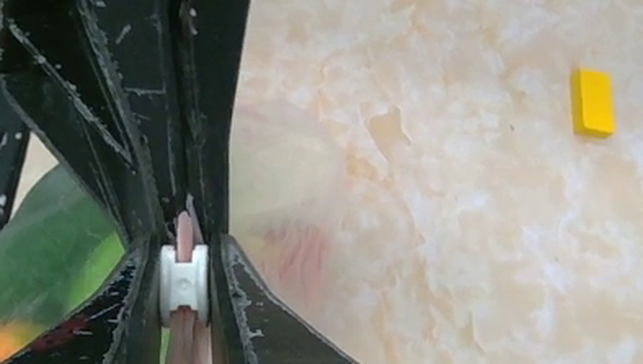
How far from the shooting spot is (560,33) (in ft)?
1.93

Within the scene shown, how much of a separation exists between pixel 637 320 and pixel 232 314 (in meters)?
0.49

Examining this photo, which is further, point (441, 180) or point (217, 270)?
point (441, 180)

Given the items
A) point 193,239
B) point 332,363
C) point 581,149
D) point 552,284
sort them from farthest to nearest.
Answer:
point 581,149 > point 552,284 > point 193,239 > point 332,363

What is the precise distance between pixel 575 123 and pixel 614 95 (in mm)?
48

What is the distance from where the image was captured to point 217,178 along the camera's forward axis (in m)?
0.15

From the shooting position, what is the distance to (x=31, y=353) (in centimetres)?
8.2

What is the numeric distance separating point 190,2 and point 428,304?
0.38 m

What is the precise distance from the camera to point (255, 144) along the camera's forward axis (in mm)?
484

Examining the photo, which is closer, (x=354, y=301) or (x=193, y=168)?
(x=193, y=168)

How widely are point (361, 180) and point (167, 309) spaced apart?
0.37 m

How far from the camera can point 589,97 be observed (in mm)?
562

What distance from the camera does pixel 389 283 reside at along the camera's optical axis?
0.48m

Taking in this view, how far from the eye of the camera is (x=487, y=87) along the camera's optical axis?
1.816 feet

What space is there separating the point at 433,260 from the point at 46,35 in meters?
0.38

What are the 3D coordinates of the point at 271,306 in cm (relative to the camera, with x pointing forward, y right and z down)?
(10.4, -0.8, 1.8)

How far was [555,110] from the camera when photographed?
56.4 cm

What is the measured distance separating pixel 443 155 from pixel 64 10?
15.60 inches

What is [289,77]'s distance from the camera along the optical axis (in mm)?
508

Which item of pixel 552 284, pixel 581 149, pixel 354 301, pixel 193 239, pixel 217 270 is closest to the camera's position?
pixel 217 270

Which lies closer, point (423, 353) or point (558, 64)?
point (423, 353)

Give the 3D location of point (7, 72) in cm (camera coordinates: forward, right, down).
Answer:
(16.8, -7.9, -2.8)

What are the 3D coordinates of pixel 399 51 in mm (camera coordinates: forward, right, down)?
(542, 56, -98)
